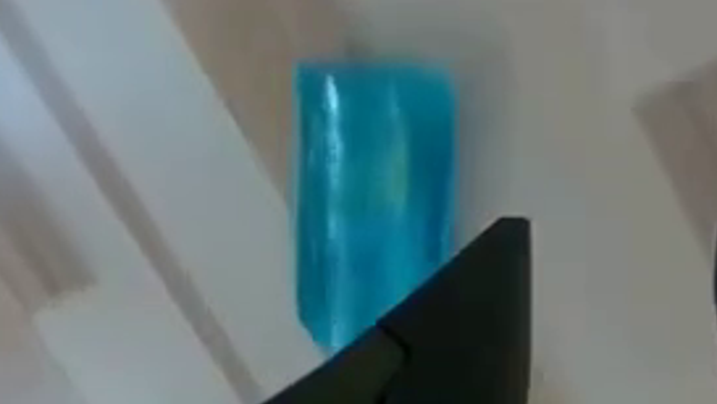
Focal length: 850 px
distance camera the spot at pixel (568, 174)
195 millimeters
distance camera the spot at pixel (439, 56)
193 millimeters
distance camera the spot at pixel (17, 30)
226 millimeters
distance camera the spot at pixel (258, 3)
203 millimeters
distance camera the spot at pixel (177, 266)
240 millimeters
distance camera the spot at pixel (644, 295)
201 millimeters
